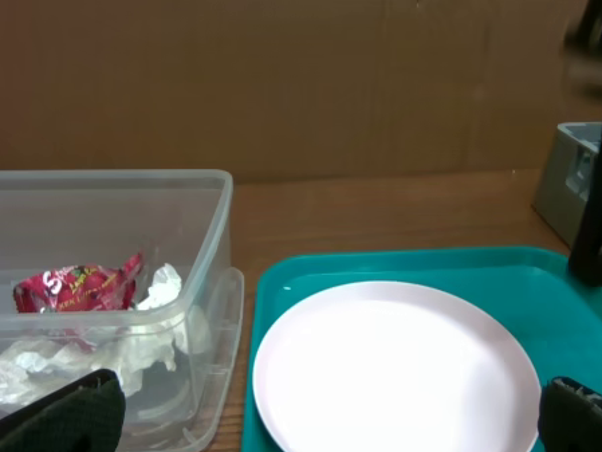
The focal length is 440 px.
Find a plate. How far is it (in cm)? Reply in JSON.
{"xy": [396, 386], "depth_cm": 29.5}
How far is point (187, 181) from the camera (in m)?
0.350
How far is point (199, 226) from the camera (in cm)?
37.0
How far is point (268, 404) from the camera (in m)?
0.268
